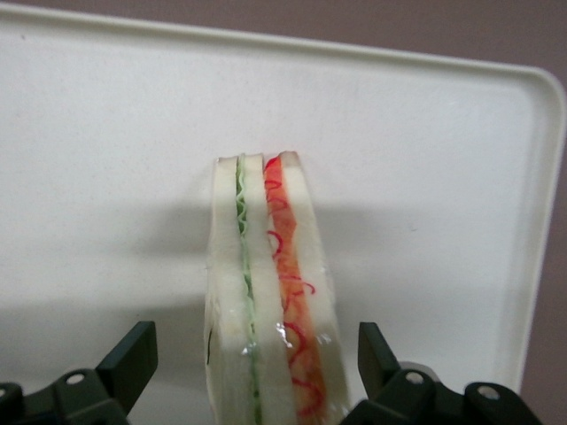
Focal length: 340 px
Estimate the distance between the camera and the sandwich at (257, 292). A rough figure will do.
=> about 145 millimeters
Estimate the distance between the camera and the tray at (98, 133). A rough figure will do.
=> about 183 millimeters
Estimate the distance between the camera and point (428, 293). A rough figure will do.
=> about 242 millimeters
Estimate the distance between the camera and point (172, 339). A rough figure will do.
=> about 211 millimeters
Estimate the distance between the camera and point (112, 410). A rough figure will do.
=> about 86 millimeters
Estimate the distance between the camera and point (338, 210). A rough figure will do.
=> about 218 millimeters
